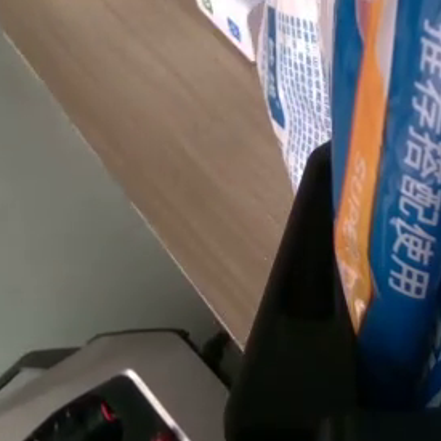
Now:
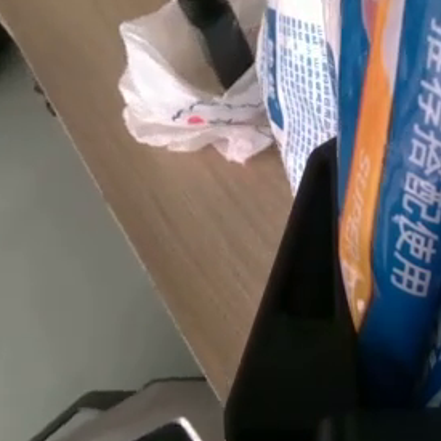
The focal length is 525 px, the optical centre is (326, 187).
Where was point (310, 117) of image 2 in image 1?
moved
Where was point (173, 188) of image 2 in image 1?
[63, 10]
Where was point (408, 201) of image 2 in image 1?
moved
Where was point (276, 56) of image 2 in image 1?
moved
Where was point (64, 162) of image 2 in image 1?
out of view
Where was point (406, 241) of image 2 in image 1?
moved
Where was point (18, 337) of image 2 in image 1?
out of view
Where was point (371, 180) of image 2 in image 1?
moved
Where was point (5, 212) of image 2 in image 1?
out of view
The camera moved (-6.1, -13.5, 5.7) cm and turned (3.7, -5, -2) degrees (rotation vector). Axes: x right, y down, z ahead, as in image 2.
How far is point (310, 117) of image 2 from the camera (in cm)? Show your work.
In image 1: it moved, so can't triangulate
Depth ~ 13.1 cm
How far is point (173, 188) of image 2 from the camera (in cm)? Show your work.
In image 1: (63, 10)
Lens distortion: small
With the camera's turn undone = (63, 10) rotated by (-3.7, 5, 2) degrees = (128, 45)
Shift in y = 45 - 188 = -143 px
Pixels from centre = 45 - 187 = -142 px
Depth = (focal length * move down - pixels from centre * move ahead) / shift = (525 * (-13.5) - (-142) * 5.7) / (-143) = (-7087.5 - (-809.4)) / (-143) = -6278.1 / (-143) = 43.9 cm
